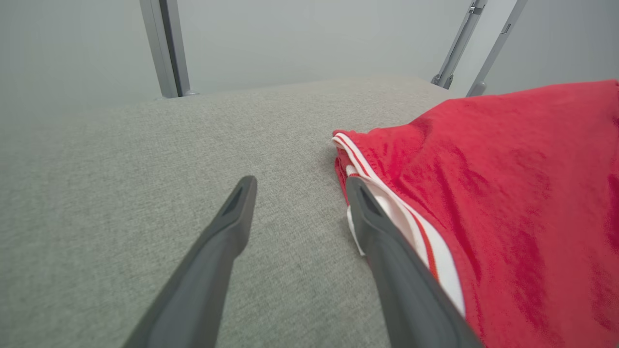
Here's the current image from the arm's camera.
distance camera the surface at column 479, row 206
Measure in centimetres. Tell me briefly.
Looks like 14.0 cm.
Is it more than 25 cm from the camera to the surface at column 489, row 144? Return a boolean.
False
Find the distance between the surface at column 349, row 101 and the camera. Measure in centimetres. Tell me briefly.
Estimated at 31.1 cm.
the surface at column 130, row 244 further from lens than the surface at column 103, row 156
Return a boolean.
False
